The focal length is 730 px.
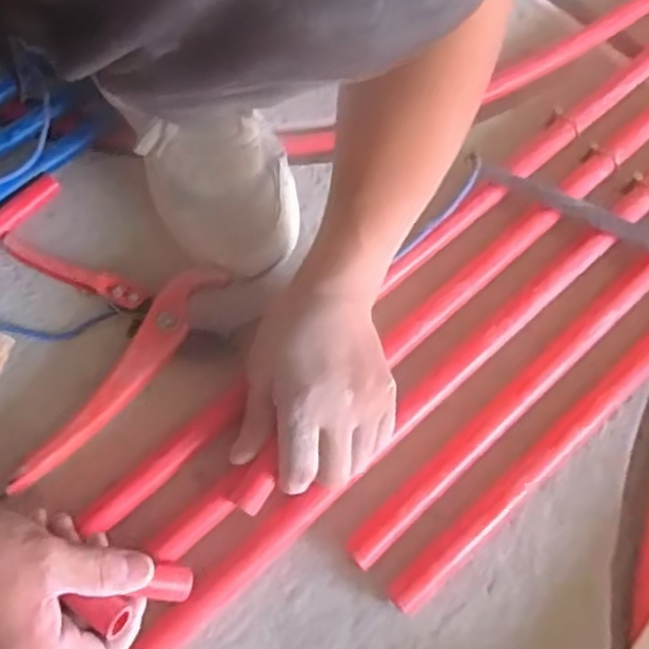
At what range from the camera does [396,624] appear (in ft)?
1.697

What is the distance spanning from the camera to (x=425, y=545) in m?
0.526

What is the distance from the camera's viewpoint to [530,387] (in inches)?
22.75

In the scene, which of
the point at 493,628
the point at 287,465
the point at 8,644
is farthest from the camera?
the point at 493,628

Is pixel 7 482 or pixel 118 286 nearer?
pixel 7 482

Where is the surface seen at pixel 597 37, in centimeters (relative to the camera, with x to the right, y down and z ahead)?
(25.5, -27.6, 70.4)

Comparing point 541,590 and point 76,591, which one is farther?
point 541,590

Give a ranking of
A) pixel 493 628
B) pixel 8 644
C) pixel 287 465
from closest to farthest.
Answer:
pixel 8 644 → pixel 287 465 → pixel 493 628

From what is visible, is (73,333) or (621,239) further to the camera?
(621,239)

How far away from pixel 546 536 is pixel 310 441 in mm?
192

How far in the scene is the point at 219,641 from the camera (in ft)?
1.594

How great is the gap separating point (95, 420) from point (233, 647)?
6.67 inches

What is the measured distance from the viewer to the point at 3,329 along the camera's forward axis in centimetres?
52.5

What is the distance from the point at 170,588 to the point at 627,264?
41.9 cm

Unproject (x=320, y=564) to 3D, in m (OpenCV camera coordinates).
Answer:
(-0.007, 0.159, 0.523)

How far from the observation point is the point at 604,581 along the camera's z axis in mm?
550

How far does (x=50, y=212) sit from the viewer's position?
0.579m

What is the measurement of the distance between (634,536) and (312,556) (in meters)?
0.225

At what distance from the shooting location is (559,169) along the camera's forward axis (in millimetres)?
659

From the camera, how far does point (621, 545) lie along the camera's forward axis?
559 millimetres

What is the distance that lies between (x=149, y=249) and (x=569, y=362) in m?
0.336

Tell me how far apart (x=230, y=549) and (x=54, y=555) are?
0.409 feet

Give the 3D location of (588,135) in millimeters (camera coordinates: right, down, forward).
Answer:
(224, -168, 654)
